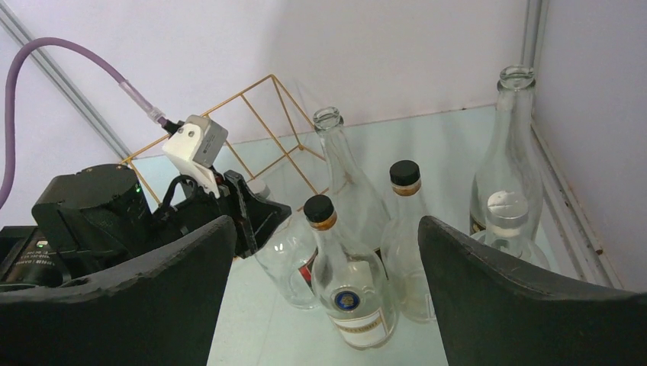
* **the tall bottle at column 349, row 276 L-R distance from jaws (millimeters):** 25 right
* **nearest to tool tip (the small round blue badge vs the pale paper label at column 362, row 331):** small round blue badge
* **distance camera to the labelled bottle at column 400, row 251 (millimeters):** 377
* **the labelled bottle at column 400, row 251 side relative to gripper (left/right):** right
